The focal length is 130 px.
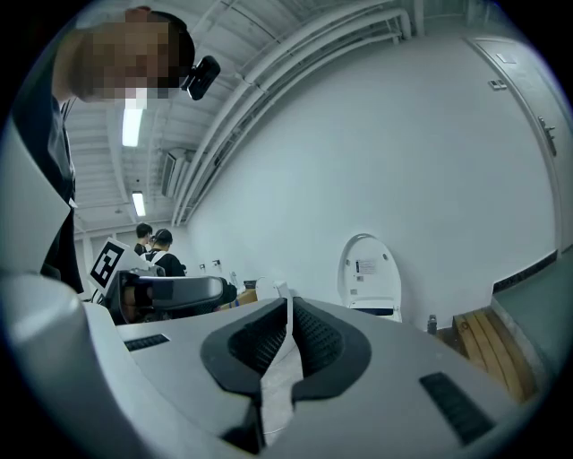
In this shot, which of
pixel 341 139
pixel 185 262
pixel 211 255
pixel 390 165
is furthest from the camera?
pixel 185 262

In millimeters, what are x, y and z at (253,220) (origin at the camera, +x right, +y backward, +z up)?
(-447, -1664, 118)

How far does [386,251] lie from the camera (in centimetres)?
75.6

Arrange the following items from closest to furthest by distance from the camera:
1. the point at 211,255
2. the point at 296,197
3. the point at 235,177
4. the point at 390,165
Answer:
the point at 390,165 → the point at 296,197 → the point at 235,177 → the point at 211,255

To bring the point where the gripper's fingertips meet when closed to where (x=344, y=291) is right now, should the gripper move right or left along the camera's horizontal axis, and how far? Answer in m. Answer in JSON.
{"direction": "right", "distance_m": 0.413}

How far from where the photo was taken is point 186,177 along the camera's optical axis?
1.848m

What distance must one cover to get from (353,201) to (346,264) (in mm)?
465

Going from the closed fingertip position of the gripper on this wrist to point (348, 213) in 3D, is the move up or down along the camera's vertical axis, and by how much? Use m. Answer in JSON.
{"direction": "up", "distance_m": 0.177}

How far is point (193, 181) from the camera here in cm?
205.6

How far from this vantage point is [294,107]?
1.103 meters

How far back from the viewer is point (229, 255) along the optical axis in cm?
218.0

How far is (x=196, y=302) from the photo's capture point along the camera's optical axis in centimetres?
10.9

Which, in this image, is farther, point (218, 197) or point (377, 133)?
point (218, 197)

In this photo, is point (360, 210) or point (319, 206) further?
point (319, 206)

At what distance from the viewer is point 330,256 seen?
109.8cm

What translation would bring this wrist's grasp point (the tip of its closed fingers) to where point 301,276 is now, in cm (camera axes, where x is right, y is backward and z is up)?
(12.4, -121.2, -41.0)

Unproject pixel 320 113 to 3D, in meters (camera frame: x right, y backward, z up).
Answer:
(0.268, -0.962, 1.028)

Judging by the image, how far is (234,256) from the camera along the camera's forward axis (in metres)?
2.087

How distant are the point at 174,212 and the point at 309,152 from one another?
3.785m

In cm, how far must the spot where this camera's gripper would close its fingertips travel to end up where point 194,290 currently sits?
8.6

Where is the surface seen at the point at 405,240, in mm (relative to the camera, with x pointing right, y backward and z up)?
(766, -741, -68)

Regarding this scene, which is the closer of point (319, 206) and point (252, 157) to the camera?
point (319, 206)

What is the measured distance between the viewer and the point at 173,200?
282.8cm

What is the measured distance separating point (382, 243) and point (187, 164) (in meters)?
2.626

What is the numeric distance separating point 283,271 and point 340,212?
2.851 ft

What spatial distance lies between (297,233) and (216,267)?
2.282 meters

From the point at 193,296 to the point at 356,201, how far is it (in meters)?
1.034
